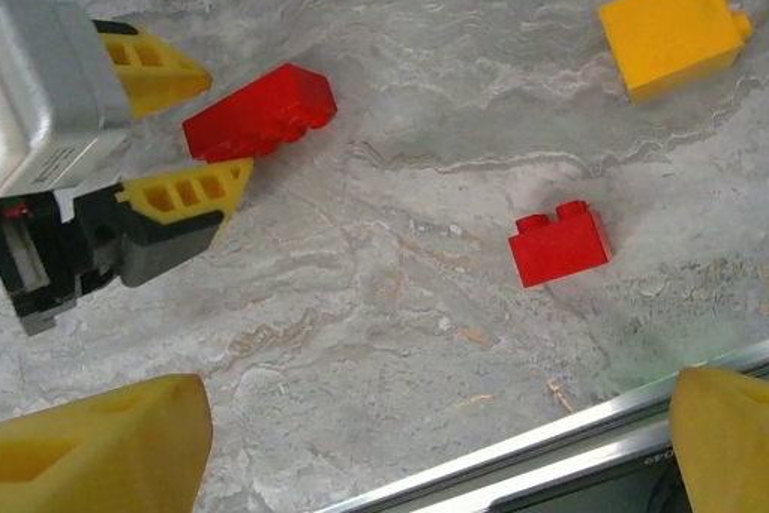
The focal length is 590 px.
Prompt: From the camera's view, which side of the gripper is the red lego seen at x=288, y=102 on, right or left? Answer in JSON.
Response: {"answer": "left"}

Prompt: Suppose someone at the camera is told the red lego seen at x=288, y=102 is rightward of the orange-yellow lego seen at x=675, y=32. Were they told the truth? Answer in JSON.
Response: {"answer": "no"}

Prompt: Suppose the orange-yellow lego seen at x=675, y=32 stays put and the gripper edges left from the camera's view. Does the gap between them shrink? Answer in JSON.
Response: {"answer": "no"}

